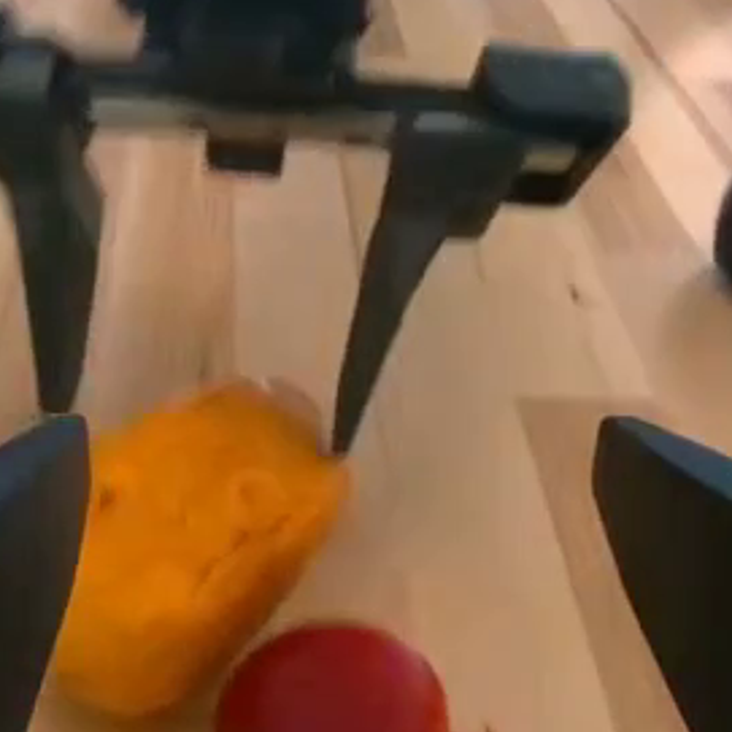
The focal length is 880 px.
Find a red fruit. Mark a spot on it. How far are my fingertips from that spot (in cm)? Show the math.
Where the fingertips would meet: pixel (359, 456), depth ≈ 11.0 cm
Red fruit: pixel (328, 700), depth ≈ 16.5 cm
Forward = object depth − fingertip depth = 16.5 − 11.0 = 5.5 cm
Right of the fingertips ≈ -0.1 cm
Down from the fingertips ≈ 5.6 cm
Straight-line distance = √(forward² + right² + down²) = √(5.5² + (-0.1)² + 5.6²) = 7.8 cm
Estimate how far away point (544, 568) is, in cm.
23.4
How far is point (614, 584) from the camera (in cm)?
23.1
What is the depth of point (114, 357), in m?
0.283
